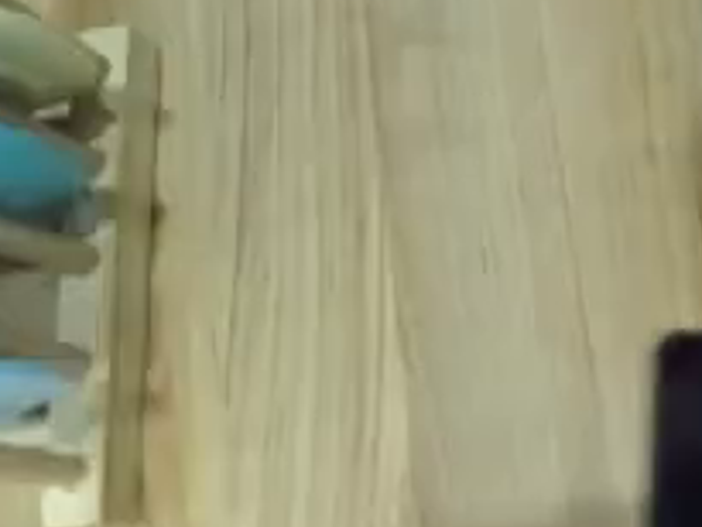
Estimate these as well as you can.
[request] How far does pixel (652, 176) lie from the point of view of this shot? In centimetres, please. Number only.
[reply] 28.8
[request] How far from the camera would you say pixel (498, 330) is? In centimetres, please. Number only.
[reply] 29.4
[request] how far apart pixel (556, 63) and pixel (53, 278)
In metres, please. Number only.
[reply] 0.139
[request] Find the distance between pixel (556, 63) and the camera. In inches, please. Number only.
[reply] 12.0
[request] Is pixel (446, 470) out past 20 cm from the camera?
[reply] yes
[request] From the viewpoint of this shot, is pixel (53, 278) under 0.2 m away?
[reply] no
